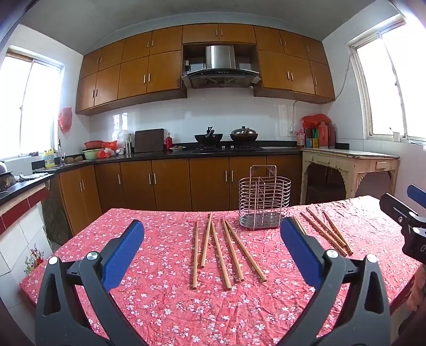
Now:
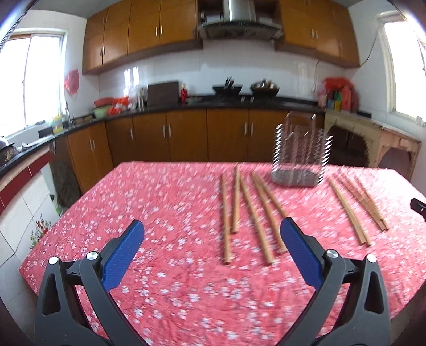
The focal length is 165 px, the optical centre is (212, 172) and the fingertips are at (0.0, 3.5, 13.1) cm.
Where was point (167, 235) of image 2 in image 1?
[149, 268]
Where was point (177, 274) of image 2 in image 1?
[156, 295]
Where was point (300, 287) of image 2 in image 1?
[254, 306]
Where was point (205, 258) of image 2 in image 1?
[178, 284]
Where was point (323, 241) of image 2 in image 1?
[280, 271]
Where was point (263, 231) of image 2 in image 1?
[226, 265]
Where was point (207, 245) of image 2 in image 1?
[179, 276]
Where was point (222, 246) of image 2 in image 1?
[191, 277]
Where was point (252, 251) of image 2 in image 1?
[215, 280]
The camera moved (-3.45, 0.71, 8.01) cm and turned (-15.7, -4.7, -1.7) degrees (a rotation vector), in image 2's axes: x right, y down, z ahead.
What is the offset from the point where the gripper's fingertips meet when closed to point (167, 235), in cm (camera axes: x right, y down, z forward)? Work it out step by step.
Match in image 1: (149, 268)
Lens distortion: too large to triangulate
Depth by eye ≈ 24.3 cm
Right of the camera ≈ -7.3 cm
Down from the camera ≈ 10.1 cm
From the fingertips = (right, down, depth) − fingertips = (-7.3, 10.1, 24.3) − (0.0, 3.5, 13.1) = (-7.3, 6.6, 11.2) cm
Between the fingers? no
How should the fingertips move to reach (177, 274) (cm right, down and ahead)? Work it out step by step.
Match in image 1: (156, 295)
Lens distortion: too large to triangulate
Depth by eye ≈ 17.8 cm
Right of the camera ≈ -4.5 cm
Down from the camera ≈ 13.1 cm
From the fingertips = (right, down, depth) − fingertips = (-4.5, 13.1, 17.8) − (0.0, 3.5, 13.1) = (-4.5, 9.6, 4.7) cm
Between the fingers? no
